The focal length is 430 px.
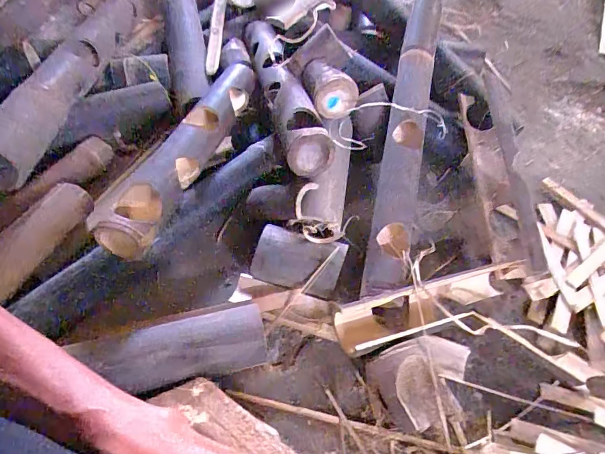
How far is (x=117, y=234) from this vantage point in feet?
1.934

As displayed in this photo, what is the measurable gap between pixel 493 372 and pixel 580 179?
1.471ft

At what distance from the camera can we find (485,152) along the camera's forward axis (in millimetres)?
735

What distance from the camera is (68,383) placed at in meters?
0.302

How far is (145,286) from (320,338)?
0.266 meters

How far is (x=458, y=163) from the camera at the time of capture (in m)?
0.751

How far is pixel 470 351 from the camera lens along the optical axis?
0.606 metres

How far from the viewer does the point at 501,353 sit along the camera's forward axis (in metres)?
0.598

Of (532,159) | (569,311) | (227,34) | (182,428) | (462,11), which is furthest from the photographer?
(462,11)

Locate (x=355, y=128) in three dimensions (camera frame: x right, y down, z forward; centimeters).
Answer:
(9.2, -17.0, 74.8)

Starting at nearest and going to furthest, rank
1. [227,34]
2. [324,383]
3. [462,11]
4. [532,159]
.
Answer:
1. [324,383]
2. [532,159]
3. [227,34]
4. [462,11]

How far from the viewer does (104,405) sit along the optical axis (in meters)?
0.298

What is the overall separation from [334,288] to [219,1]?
0.886 m

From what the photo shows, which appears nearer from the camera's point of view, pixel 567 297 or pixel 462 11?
pixel 567 297

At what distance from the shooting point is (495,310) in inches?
25.75

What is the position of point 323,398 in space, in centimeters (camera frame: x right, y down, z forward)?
(2.8, 22.6, 56.9)

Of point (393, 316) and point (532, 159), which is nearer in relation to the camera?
point (393, 316)

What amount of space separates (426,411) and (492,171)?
41.4 centimetres

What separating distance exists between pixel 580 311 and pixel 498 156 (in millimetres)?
274

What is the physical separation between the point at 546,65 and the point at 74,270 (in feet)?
3.465

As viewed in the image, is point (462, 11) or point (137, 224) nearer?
point (137, 224)

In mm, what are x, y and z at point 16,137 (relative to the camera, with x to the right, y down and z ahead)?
(-481, -150, 725)

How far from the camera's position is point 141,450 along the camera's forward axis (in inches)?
11.06
